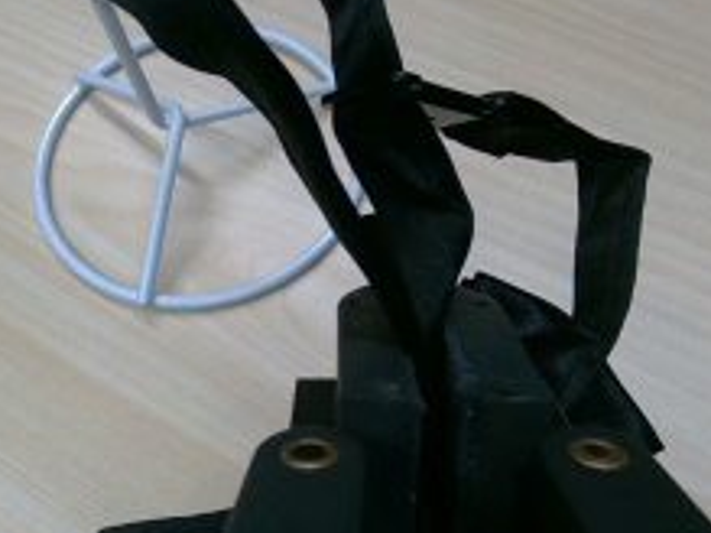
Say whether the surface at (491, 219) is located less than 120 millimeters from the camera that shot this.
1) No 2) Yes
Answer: 1
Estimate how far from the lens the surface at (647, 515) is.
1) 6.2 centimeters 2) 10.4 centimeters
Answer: 1
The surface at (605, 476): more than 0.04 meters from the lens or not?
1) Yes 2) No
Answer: 1
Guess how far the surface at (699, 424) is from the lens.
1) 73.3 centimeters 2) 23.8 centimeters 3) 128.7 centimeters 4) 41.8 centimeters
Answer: 2
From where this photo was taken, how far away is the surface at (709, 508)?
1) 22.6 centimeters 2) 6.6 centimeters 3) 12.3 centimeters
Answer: 1
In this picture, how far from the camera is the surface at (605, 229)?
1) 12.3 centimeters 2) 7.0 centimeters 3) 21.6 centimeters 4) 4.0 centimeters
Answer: 1
